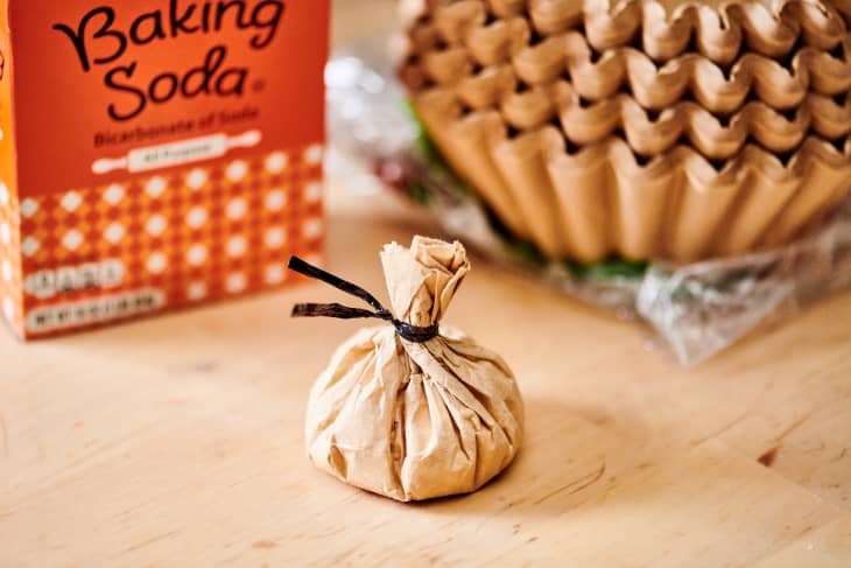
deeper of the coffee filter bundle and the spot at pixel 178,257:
The spot at pixel 178,257.
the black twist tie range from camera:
0.511m.
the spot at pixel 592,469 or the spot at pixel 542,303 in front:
The spot at pixel 592,469.
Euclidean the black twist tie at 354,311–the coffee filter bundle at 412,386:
0.028m.
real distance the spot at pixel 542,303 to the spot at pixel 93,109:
0.167m.
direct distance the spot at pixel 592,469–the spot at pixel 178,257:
0.156m.
